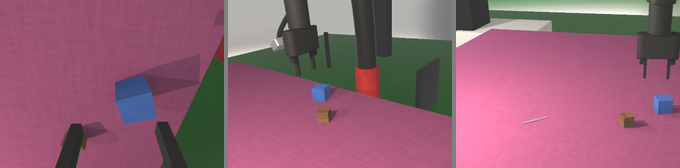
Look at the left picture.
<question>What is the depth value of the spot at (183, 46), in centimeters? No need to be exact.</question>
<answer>roughly 15 cm</answer>
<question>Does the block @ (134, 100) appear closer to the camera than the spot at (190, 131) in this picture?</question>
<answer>yes</answer>
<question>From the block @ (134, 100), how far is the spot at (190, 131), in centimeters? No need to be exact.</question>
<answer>roughly 146 cm</answer>
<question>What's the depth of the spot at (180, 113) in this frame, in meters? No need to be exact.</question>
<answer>roughly 0.20 m</answer>
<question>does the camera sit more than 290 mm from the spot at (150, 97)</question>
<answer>no</answer>
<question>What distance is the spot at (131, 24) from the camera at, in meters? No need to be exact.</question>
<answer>roughly 0.13 m</answer>
